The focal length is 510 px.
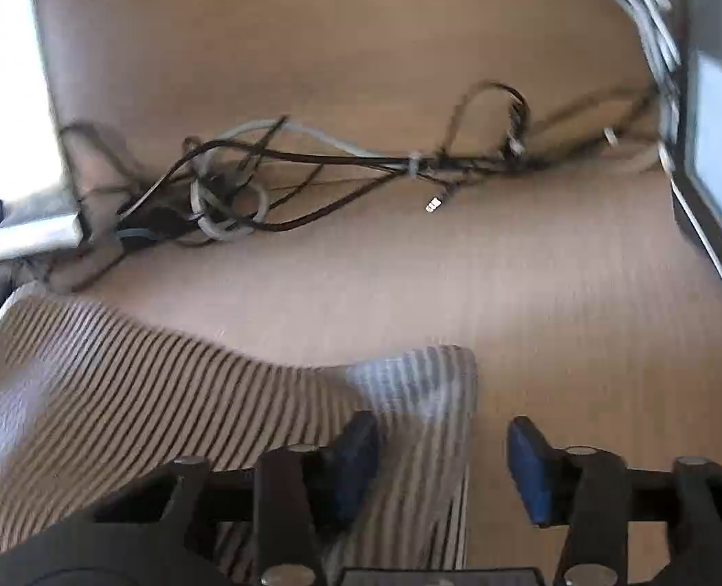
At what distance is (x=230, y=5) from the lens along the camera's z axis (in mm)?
373

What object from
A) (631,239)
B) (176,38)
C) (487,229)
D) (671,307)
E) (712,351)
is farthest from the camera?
(176,38)

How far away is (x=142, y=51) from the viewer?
0.419 m

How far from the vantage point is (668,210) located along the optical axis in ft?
1.029

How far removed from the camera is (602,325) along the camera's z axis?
0.797 feet

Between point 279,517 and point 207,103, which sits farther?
point 207,103

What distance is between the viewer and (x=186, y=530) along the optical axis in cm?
6.6

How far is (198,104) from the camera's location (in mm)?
437

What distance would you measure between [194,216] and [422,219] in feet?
0.597

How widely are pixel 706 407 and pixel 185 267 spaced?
14.56 inches

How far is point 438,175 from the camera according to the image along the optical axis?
0.383 meters

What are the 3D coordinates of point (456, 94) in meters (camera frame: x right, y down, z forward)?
(0.071, -0.156, 0.375)

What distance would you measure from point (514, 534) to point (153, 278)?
13.31 inches

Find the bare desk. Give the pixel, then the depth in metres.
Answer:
(571, 322), 0.251 metres

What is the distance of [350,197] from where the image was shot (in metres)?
0.397

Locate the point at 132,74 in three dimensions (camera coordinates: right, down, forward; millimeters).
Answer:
(-232, -212, 436)

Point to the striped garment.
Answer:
(160, 391)

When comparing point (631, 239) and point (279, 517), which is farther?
point (631, 239)

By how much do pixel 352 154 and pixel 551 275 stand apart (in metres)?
0.190
